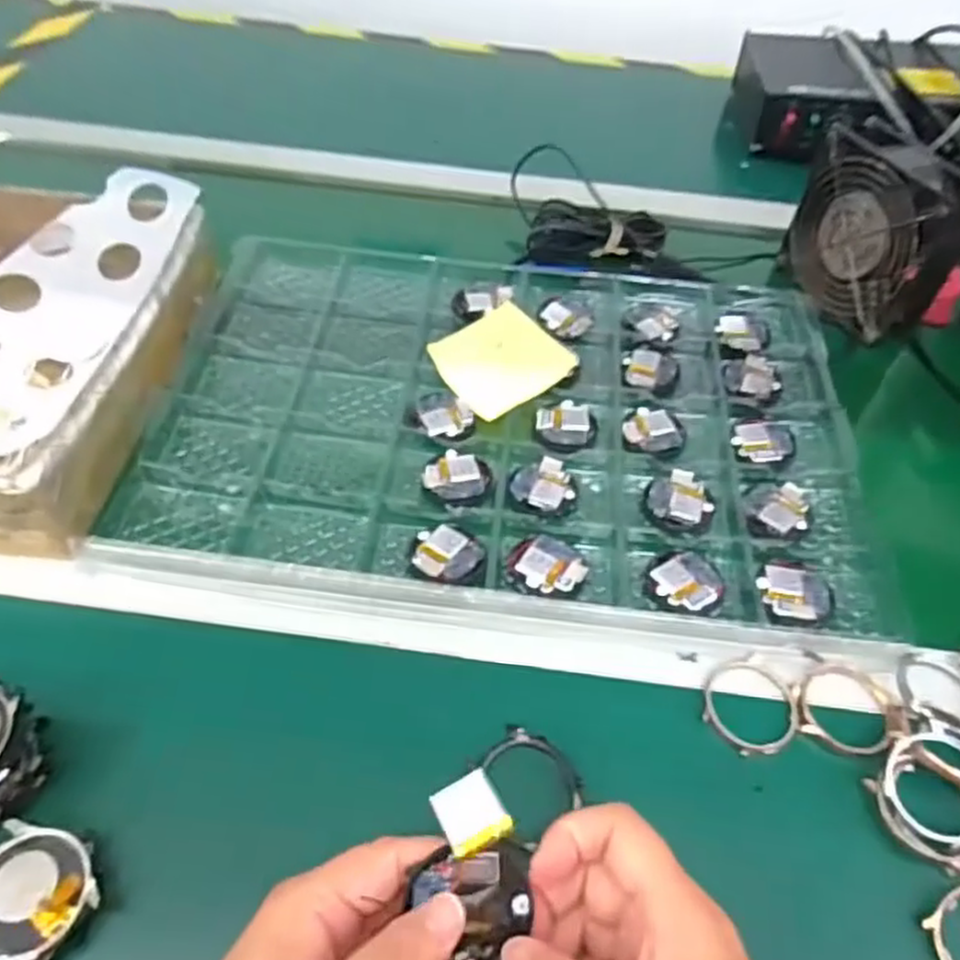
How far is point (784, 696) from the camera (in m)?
0.35
